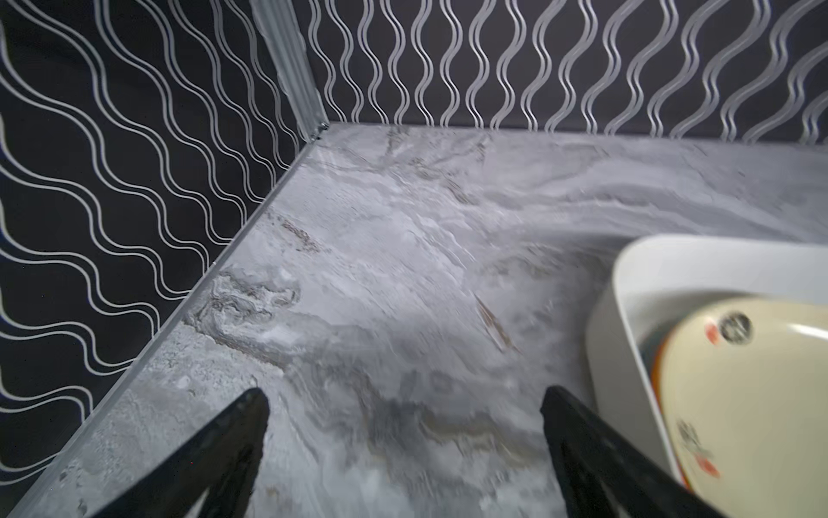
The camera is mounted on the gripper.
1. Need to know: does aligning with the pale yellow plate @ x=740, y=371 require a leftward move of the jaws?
Nope
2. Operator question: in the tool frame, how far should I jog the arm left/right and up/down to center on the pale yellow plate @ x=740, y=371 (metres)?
right by 0.208 / down by 0.060
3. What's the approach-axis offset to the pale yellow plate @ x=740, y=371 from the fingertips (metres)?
0.064
